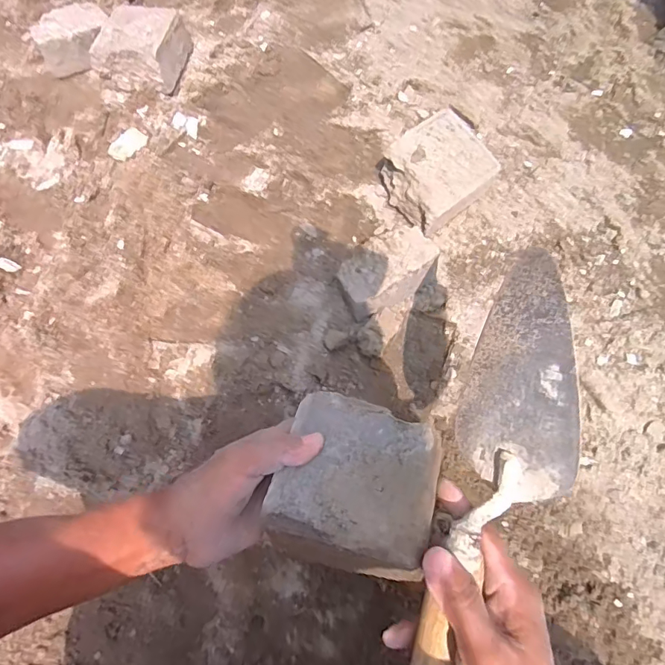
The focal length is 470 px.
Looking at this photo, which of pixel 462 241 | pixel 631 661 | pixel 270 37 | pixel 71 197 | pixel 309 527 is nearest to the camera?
pixel 309 527

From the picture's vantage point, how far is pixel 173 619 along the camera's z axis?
0.466m

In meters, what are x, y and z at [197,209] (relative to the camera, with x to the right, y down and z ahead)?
(-0.178, -0.163, 0.622)

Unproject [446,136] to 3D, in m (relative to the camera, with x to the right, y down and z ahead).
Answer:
(0.133, -0.229, 0.549)

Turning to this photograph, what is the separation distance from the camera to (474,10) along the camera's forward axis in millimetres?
682

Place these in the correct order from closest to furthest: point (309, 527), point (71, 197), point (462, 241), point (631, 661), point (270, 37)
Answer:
point (309, 527) → point (631, 661) → point (462, 241) → point (71, 197) → point (270, 37)

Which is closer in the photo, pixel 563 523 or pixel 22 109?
pixel 563 523

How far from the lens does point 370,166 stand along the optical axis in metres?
0.631

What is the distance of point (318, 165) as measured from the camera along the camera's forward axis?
63.6 cm

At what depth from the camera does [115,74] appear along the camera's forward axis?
0.681 meters

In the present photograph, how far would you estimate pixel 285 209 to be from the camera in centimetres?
62.3

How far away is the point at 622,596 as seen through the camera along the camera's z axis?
0.439m

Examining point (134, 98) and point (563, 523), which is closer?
point (563, 523)

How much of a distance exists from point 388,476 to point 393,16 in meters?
0.680

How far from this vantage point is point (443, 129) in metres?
0.552

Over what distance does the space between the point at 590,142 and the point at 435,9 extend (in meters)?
0.305

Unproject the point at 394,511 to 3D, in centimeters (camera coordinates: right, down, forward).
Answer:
(3.9, 11.3, 29.8)

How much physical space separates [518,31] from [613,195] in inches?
11.30

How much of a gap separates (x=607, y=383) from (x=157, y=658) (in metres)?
0.534

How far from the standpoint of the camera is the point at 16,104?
69.3cm

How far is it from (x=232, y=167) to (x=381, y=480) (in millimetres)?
502

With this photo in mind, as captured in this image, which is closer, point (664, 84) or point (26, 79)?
point (664, 84)

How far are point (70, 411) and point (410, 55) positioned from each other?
0.646 meters
